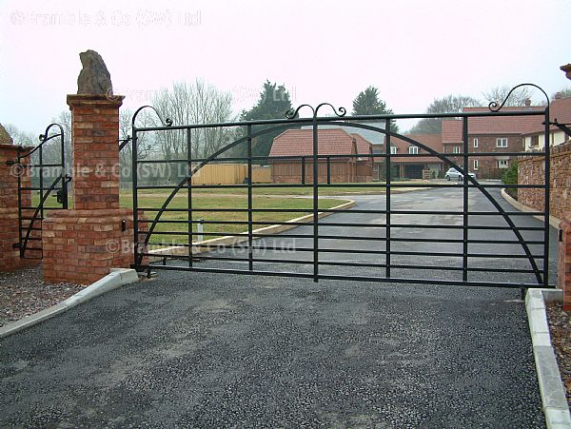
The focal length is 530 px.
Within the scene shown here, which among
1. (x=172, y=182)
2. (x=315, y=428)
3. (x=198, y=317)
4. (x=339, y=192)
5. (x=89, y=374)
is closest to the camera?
(x=315, y=428)

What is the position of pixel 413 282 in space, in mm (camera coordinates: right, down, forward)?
(1555, 821, 6492)

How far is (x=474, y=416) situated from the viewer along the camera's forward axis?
355cm

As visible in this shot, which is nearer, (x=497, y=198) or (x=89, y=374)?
(x=89, y=374)

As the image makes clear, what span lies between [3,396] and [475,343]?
392cm

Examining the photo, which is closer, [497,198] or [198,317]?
[198,317]

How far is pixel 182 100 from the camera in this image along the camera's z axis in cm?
3228

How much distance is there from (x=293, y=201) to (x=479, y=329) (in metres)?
18.9

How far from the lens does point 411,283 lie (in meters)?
6.96

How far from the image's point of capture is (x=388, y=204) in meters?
6.62

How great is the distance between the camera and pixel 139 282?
7.47 meters

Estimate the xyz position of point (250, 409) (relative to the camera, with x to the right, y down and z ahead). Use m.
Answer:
(-0.24, 1.36, 3.73)

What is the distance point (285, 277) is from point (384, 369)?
323 centimetres

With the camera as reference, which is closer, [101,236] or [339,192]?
[101,236]

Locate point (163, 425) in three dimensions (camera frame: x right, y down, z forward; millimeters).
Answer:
(-812, 1403, 3549)

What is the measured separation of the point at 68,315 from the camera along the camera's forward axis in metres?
6.08

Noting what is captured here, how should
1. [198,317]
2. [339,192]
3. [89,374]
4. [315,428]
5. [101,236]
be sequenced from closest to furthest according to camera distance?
[315,428] → [89,374] → [198,317] → [101,236] → [339,192]

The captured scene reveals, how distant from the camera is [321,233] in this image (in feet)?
49.3

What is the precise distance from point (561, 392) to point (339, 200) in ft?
74.8

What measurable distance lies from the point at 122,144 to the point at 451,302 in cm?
500

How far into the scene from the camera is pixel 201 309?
6.10 meters

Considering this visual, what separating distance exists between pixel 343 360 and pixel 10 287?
5596 millimetres

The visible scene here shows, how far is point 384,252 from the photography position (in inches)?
263
